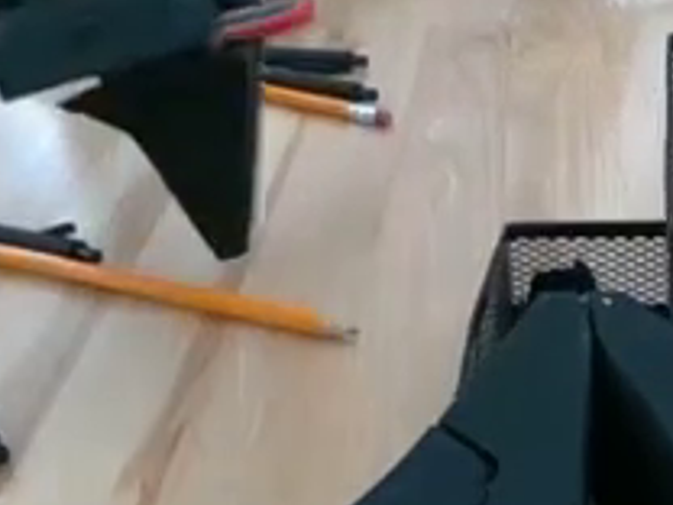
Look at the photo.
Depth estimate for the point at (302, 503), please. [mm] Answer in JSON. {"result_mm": 295}
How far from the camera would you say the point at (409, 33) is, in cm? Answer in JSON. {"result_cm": 56.6}
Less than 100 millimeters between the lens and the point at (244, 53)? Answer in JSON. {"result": false}
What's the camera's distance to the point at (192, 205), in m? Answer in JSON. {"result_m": 0.351}
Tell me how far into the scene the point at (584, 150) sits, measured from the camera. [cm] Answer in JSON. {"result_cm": 43.1}
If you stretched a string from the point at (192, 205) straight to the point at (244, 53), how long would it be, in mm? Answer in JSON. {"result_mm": 57}
